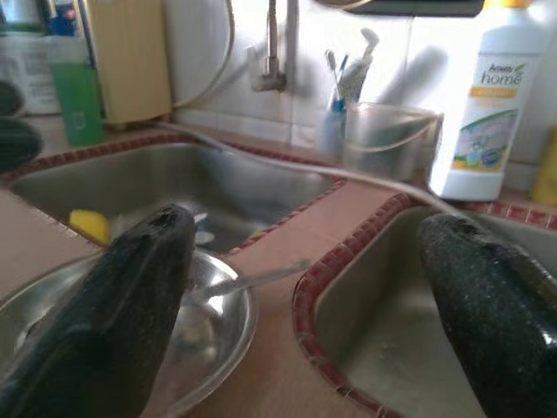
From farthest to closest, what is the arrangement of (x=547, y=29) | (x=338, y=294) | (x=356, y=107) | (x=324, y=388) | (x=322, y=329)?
(x=356, y=107)
(x=547, y=29)
(x=338, y=294)
(x=322, y=329)
(x=324, y=388)

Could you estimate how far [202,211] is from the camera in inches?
27.10

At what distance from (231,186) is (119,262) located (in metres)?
0.576

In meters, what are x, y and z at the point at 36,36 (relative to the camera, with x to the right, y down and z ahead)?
(-0.533, -0.373, 0.779)

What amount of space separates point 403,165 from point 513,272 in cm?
38.6

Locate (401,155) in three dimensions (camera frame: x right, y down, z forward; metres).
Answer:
(0.151, -0.059, 0.425)

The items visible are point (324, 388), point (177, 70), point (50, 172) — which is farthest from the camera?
point (177, 70)

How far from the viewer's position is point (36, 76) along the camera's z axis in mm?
796

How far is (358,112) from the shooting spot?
43.8cm

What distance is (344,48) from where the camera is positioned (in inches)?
20.87

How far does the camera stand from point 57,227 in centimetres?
33.6

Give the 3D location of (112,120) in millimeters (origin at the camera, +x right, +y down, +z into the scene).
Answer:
(-309, -157, 659)

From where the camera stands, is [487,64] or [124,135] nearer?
[487,64]

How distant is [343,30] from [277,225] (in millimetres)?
342

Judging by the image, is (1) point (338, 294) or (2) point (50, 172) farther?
(2) point (50, 172)

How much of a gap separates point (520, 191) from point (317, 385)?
399 mm

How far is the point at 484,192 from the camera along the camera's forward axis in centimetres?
40.2

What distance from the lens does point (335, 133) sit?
1.687 feet

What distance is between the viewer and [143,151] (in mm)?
647

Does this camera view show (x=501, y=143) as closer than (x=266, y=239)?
No

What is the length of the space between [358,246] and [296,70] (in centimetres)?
37.6

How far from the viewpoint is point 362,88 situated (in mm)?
531

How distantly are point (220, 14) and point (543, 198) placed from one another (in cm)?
58.9
